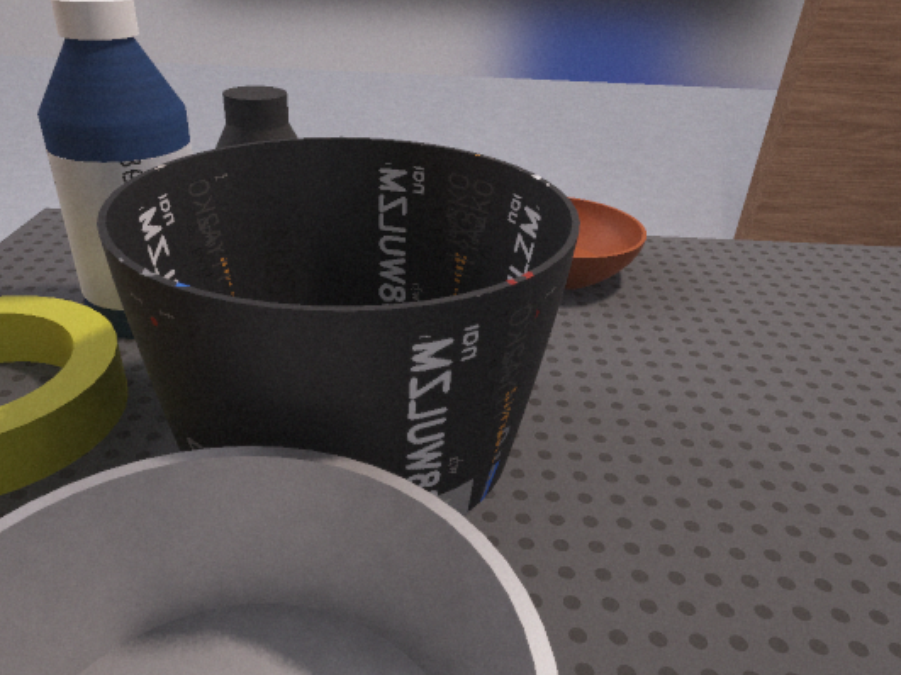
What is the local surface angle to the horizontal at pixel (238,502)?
about 85 degrees

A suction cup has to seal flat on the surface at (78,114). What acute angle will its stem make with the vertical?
about 59 degrees

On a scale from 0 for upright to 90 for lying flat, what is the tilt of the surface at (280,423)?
about 7 degrees

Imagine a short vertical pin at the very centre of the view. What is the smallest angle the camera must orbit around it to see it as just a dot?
about 60 degrees

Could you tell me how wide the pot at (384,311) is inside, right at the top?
about 14.4 centimetres

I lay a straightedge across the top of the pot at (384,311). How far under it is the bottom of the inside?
about 8.4 centimetres

